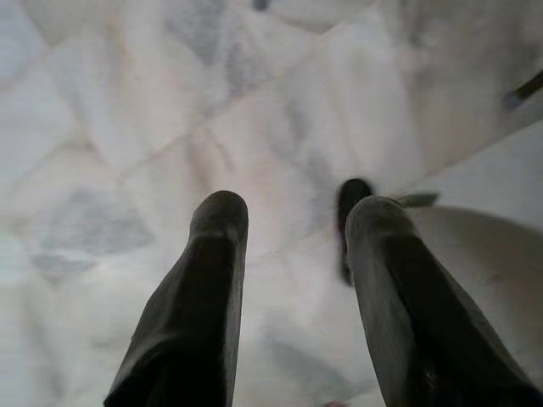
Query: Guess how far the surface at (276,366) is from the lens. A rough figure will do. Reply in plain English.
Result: From where the picture was taken, the surface at (276,366) is about 66 centimeters away.
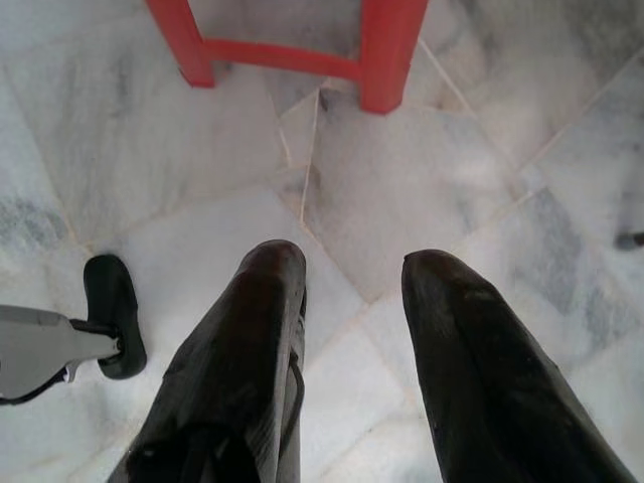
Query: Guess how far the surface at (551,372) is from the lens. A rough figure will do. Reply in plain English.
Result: From where the picture was taken, the surface at (551,372) is about 6 centimeters away.
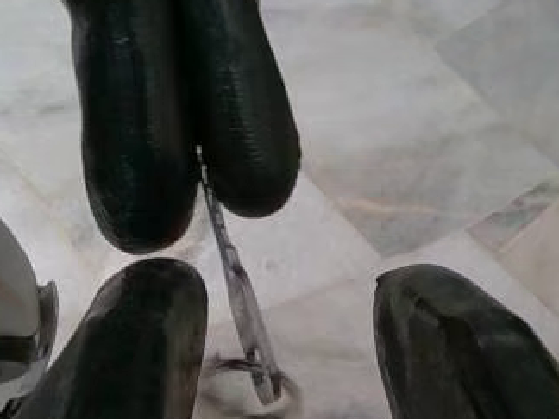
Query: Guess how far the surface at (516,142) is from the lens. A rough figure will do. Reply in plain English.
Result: From where the picture was taken, the surface at (516,142) is about 106 centimeters away.
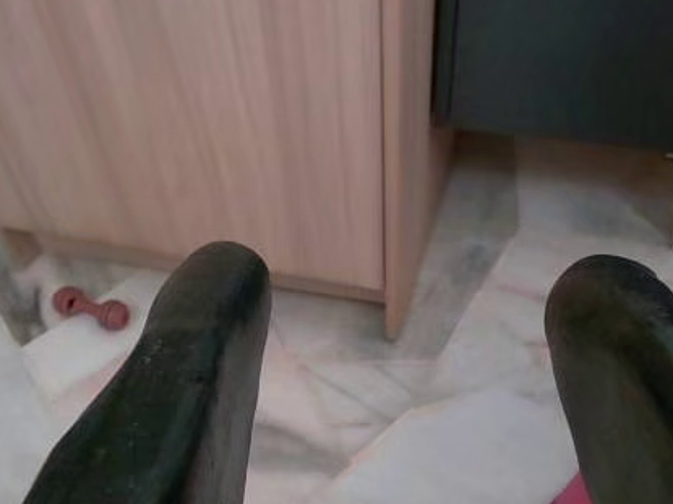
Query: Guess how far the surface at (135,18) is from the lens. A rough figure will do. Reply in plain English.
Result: From where the picture was taken, the surface at (135,18) is about 61 centimeters away.
